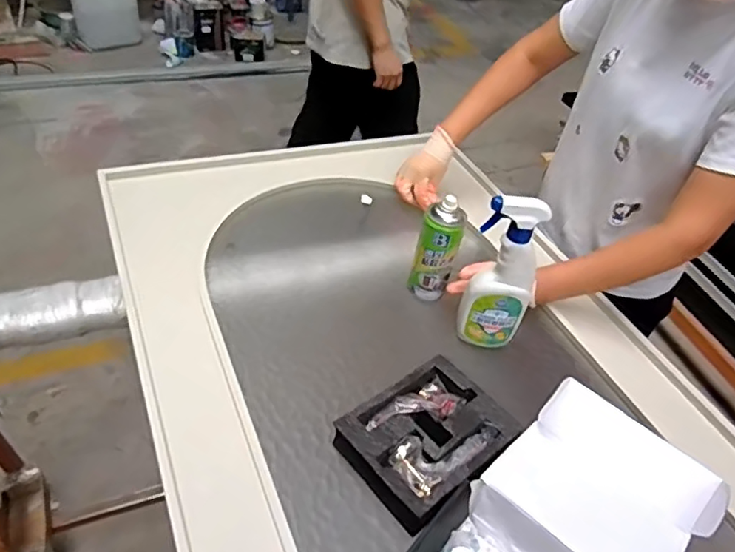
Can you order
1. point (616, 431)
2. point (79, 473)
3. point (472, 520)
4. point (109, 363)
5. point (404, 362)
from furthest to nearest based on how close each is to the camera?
point (109, 363), point (79, 473), point (404, 362), point (616, 431), point (472, 520)

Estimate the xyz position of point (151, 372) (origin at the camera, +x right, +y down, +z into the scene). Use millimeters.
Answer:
(-292, 131, 772)

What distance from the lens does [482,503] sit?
676mm

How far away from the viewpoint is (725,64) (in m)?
0.790

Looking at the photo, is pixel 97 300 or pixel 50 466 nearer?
pixel 97 300

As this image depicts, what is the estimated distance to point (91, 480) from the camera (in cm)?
155.8

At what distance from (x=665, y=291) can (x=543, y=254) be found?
27.0 cm

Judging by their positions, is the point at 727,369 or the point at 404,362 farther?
the point at 727,369

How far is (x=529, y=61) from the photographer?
109.0cm

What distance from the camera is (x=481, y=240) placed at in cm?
112.2

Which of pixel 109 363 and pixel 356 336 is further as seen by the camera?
pixel 109 363

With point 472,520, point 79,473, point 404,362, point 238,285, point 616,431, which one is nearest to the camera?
point 472,520

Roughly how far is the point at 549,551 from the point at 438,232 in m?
0.448

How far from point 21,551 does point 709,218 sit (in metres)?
1.401

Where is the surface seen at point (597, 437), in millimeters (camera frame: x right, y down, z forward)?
(297, 209, 738)

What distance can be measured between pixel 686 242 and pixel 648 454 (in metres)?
0.331

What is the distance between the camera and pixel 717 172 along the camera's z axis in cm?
80.6

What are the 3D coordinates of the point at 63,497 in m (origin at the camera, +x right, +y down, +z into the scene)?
(-0.812, 0.591, 1.522)

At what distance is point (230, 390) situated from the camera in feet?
2.536

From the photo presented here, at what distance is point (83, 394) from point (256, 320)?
1.155m

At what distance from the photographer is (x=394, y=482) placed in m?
0.656

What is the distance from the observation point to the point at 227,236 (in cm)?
100.9

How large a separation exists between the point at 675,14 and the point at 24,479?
1563 millimetres
